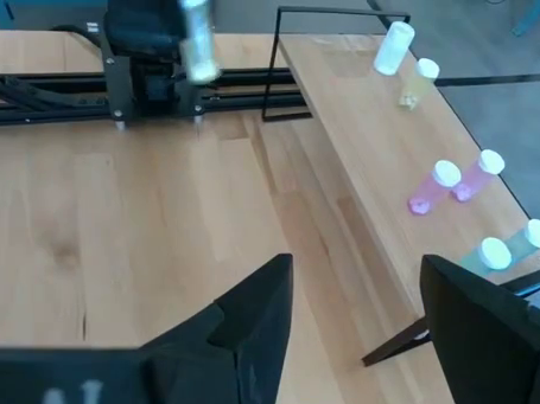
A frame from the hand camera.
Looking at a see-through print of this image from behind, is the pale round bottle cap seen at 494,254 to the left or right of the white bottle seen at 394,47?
left

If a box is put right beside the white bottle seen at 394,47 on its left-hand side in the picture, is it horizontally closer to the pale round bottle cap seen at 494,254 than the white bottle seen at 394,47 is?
no

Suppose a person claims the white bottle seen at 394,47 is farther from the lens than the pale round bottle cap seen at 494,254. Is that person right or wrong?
right

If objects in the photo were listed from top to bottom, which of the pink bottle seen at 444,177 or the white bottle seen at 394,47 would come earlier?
the white bottle

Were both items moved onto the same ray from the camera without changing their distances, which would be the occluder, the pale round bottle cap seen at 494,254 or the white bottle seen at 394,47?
the pale round bottle cap

